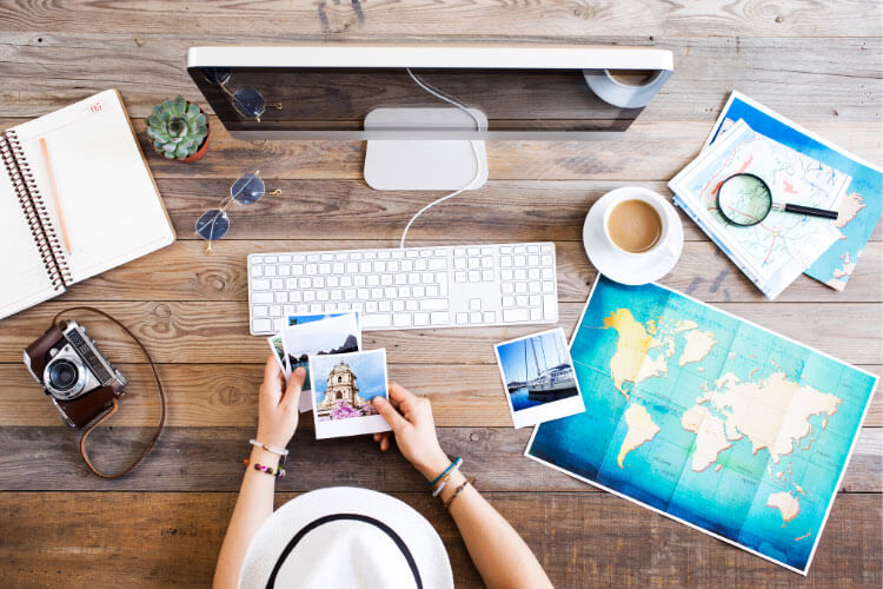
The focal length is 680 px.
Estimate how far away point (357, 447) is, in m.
0.93
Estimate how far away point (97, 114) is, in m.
0.95
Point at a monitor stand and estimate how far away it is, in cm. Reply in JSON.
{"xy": [424, 151], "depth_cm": 94.0}
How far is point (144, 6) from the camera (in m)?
0.97
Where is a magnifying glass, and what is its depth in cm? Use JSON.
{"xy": [755, 202], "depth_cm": 96.1}
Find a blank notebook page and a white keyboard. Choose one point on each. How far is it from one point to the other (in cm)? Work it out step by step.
Blank notebook page: at (98, 184), depth ~ 93.9 cm
White keyboard: at (406, 285), depth ~ 93.8 cm
Difference across the image ~ 45.1 cm
Depth difference = 93.9 - 93.8 = 0.1 cm
Distance = sqrt(difference across the image**2 + depth difference**2) = sqrt(45.1**2 + 0.1**2) = 45.1 cm
